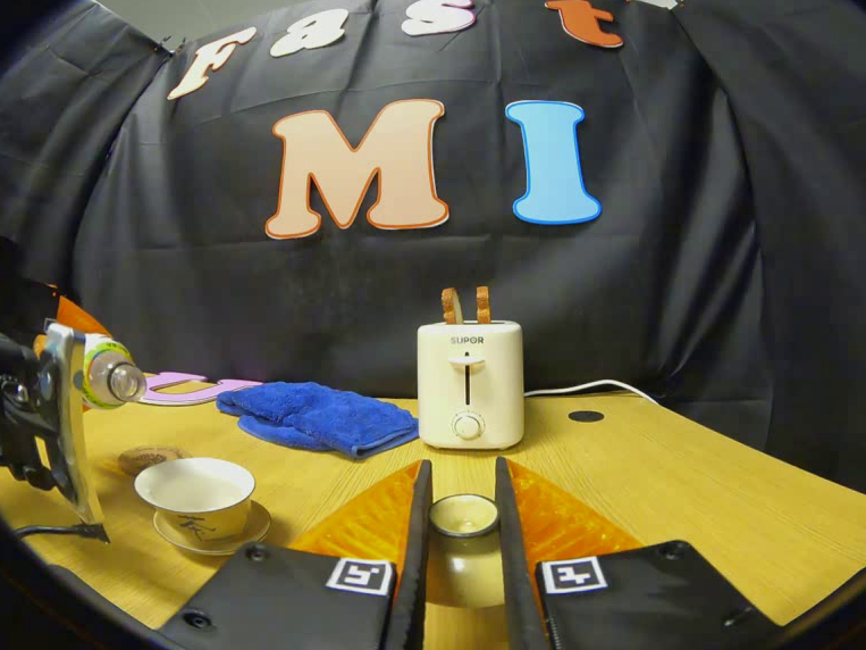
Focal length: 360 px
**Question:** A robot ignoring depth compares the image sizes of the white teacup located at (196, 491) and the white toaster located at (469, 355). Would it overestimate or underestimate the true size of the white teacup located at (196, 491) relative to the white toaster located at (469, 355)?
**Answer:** overestimate

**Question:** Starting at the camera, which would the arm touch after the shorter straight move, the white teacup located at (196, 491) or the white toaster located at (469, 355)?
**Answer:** the white teacup

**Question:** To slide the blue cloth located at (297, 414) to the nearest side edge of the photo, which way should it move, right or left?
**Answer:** left

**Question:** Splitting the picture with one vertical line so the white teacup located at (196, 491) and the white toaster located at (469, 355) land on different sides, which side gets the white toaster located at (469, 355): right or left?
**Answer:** right

